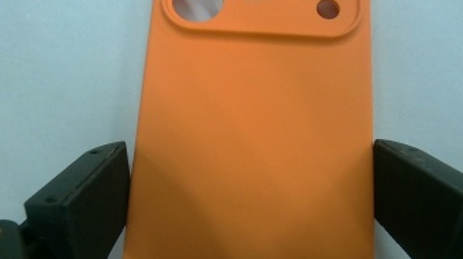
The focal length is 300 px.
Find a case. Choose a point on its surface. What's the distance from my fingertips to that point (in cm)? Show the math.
Where the fingertips would meet: pixel (251, 180), depth ≈ 11.2 cm
Case: pixel (253, 136), depth ≈ 8.4 cm
Ahead = object depth - fingertip depth = 8.4 - 11.2 = -2.8 cm
Right of the fingertips ≈ -0.2 cm
Down from the fingertips ≈ -1.4 cm
Total distance = √(ahead² + right² + down²) = √((-2.8)² + (-0.2)² + (-1.4)²) = 3.1 cm
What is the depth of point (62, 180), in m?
0.07
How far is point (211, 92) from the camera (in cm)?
8.7
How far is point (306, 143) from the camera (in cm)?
8.4
